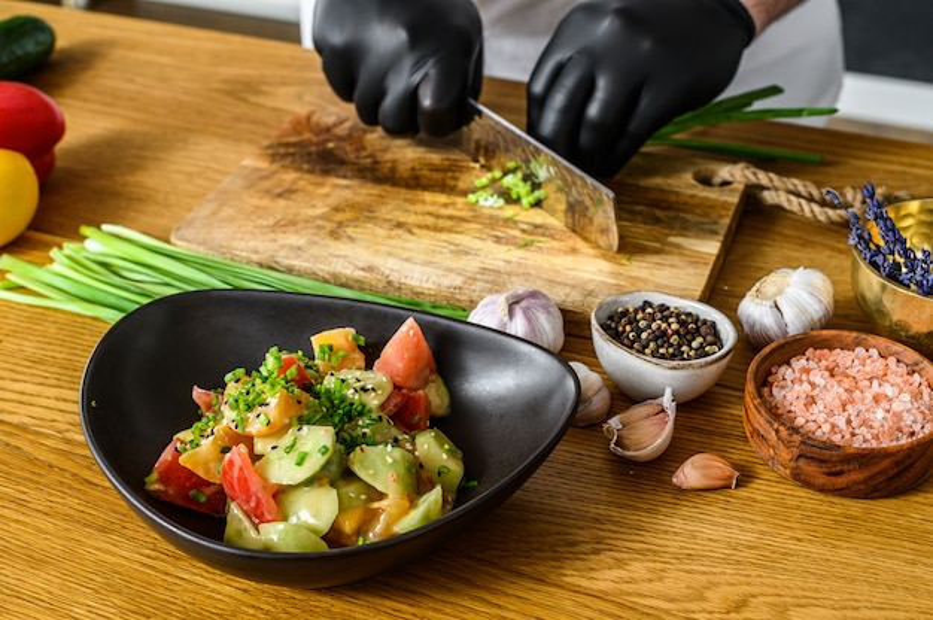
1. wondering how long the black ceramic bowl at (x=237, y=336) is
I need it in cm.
around 25.7 centimeters
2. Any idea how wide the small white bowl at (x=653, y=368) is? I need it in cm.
That'd be about 7.4 centimeters.
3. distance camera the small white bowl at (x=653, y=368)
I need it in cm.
87.9 centimeters.
